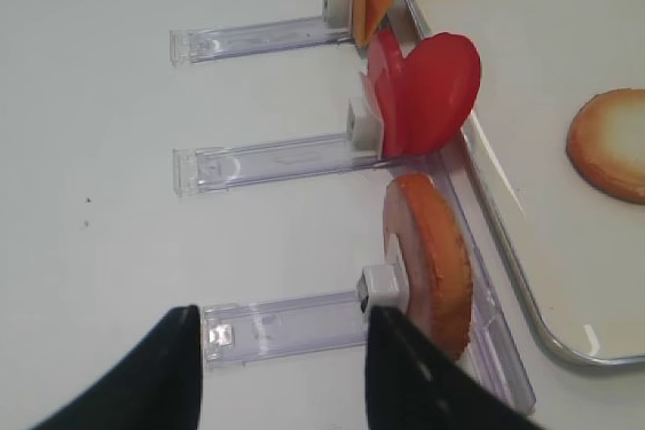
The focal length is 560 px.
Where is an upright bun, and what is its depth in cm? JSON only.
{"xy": [430, 262], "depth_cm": 24.4}
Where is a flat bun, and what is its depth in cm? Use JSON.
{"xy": [612, 156], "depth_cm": 35.6}
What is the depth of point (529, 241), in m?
0.35
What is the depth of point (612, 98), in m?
0.37
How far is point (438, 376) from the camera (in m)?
0.08
